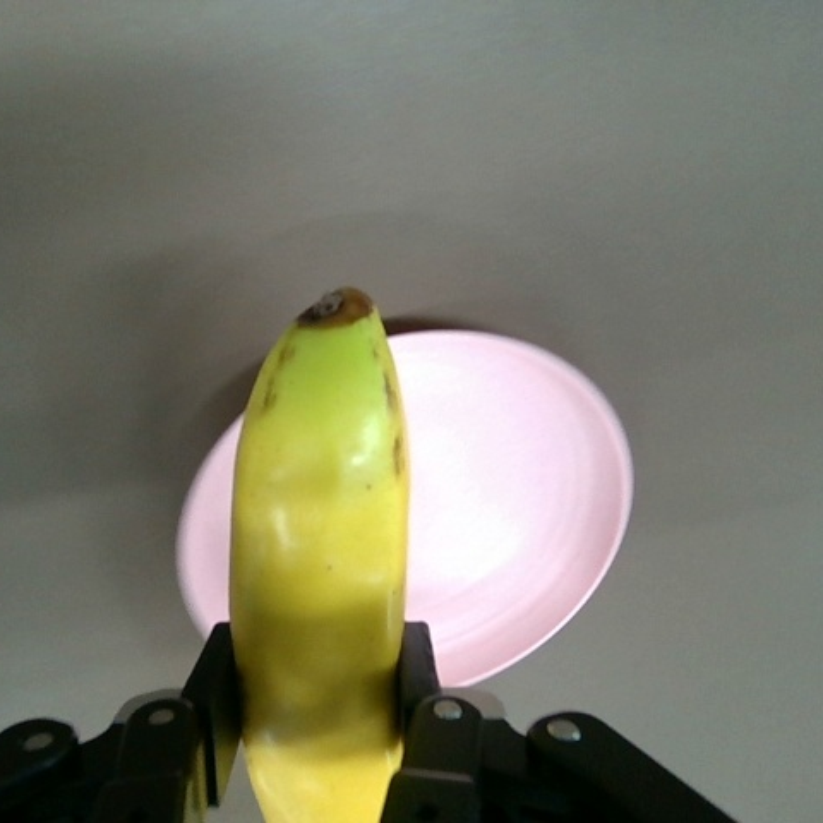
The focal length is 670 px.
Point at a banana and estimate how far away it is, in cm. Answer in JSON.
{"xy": [319, 506], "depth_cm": 12.9}
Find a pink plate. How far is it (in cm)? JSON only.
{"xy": [518, 444], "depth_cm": 29.8}
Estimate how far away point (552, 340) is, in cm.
28.3
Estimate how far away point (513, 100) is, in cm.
23.5
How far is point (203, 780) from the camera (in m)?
0.118
